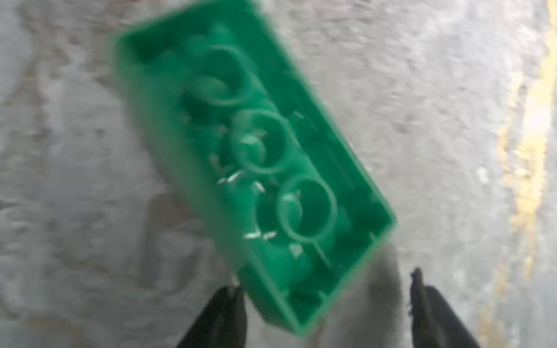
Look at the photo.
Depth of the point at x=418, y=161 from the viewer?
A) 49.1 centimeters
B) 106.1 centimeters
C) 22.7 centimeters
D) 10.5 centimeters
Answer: D
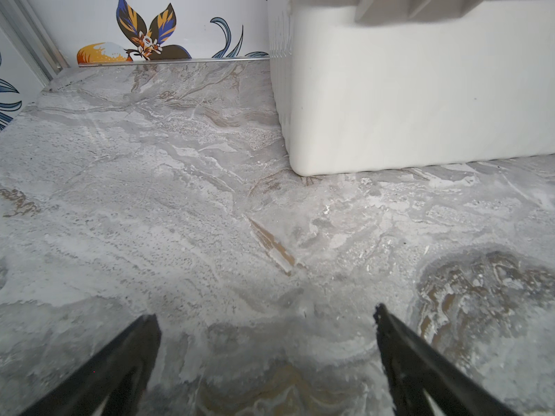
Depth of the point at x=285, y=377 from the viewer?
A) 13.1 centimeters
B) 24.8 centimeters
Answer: A
